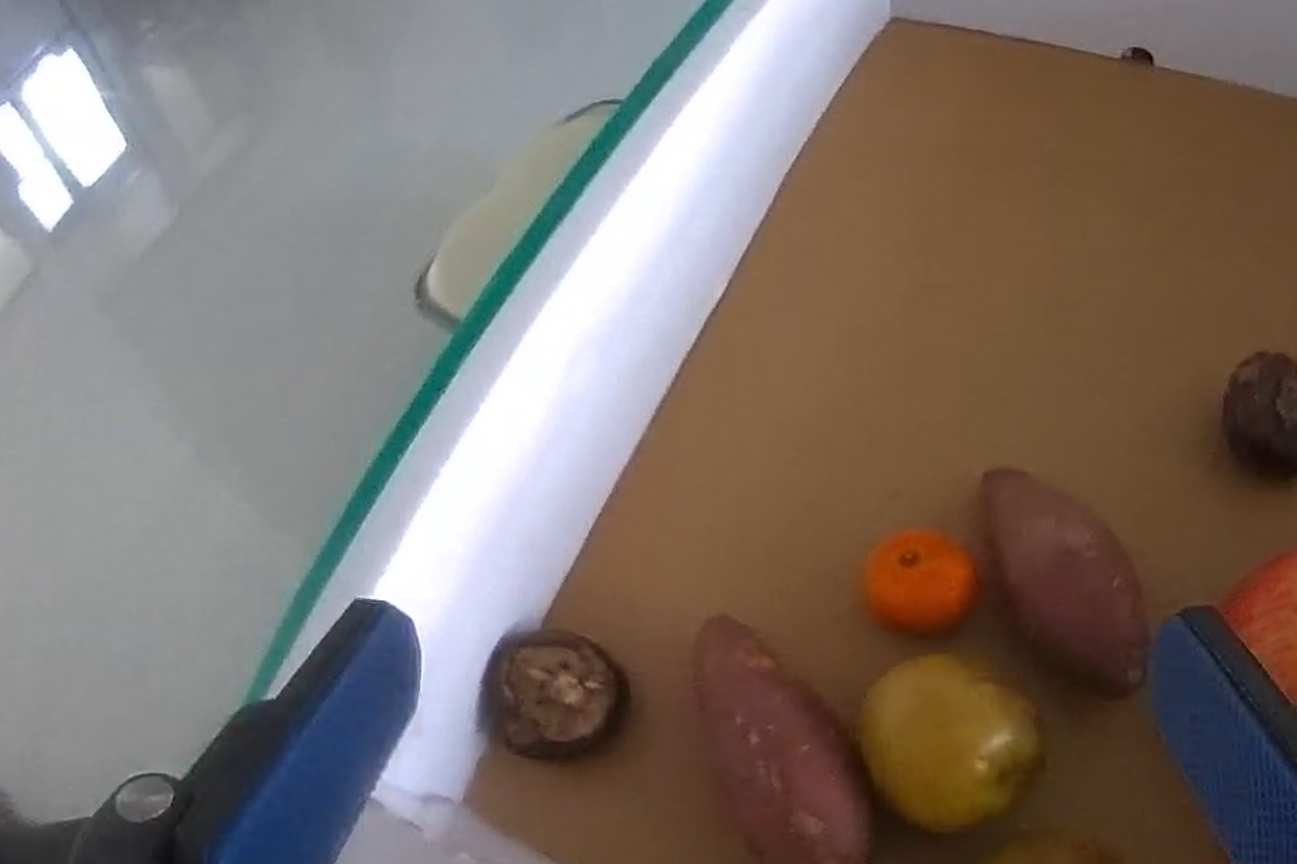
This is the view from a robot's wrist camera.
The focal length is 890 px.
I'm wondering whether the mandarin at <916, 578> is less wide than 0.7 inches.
No

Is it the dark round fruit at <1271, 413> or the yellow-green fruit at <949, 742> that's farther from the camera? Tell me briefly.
the dark round fruit

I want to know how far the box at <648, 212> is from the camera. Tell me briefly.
Close to 10.5 inches.

